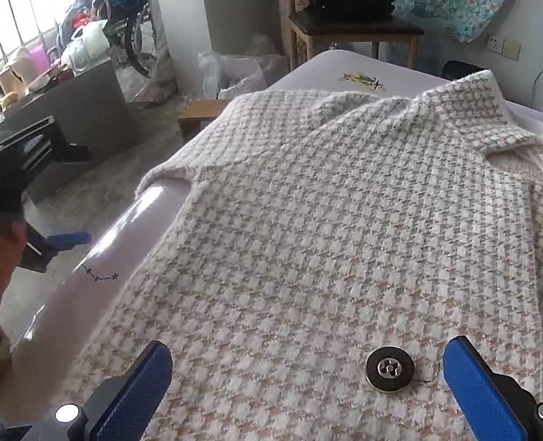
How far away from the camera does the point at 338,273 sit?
0.626 feet

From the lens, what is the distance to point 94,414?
0.065 metres

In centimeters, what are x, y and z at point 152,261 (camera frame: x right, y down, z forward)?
(-8.2, 2.7, 21.8)

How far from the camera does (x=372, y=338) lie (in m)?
0.163

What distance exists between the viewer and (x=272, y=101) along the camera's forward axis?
340 millimetres

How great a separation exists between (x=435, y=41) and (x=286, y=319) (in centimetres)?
164.1

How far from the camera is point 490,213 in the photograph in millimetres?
215

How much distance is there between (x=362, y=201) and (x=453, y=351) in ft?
0.482

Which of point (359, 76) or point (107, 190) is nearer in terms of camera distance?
point (359, 76)

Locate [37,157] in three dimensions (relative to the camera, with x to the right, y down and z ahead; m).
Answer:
(-0.213, -0.061, 0.247)

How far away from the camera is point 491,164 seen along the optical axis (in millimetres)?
260

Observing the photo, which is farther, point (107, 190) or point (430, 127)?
point (107, 190)

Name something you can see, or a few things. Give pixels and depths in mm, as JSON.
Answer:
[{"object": "pale lilac bed", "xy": [129, 224], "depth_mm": 261}, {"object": "wooden chair", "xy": [346, 21], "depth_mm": 949}, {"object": "grey box", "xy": [86, 118], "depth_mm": 1123}, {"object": "dark button", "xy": [389, 368], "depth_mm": 147}, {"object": "beige-and-white houndstooth coat", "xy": [352, 261], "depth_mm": 195}]

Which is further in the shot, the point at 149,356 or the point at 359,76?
the point at 359,76

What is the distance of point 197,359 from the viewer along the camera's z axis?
0.573 feet

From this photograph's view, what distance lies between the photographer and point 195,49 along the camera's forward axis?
1433mm

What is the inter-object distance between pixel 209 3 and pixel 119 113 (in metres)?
0.599

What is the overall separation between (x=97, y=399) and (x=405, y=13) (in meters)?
1.700
